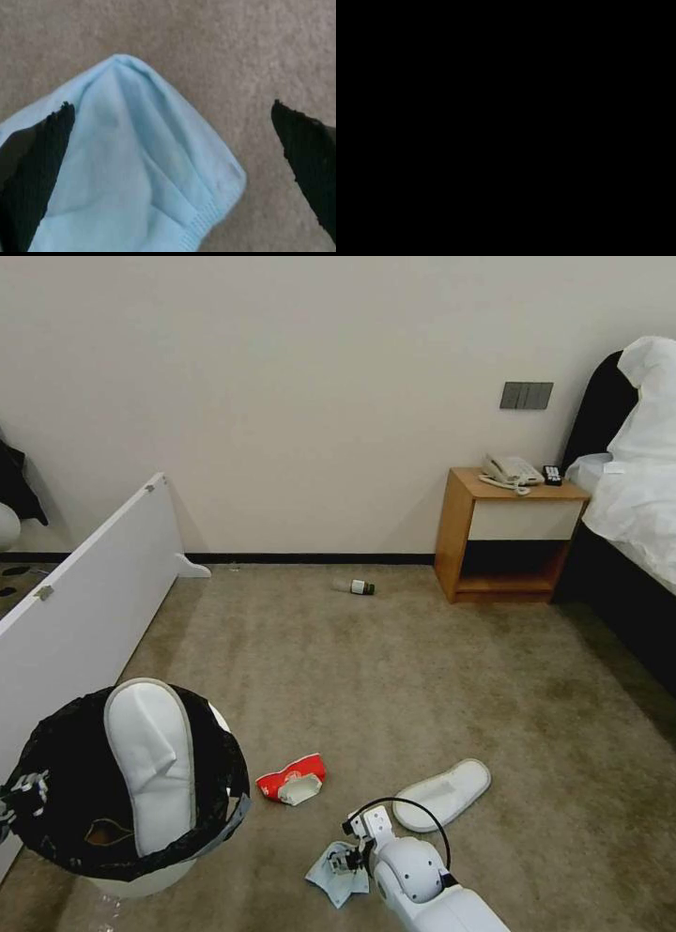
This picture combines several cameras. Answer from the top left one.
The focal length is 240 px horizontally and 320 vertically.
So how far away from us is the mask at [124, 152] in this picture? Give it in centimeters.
14.0

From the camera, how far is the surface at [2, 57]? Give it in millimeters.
161

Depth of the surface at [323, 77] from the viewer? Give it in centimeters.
17.5

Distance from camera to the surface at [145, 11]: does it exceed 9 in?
no

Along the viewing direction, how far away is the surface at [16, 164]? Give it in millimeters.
76

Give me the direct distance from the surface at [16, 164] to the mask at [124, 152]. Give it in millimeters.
68

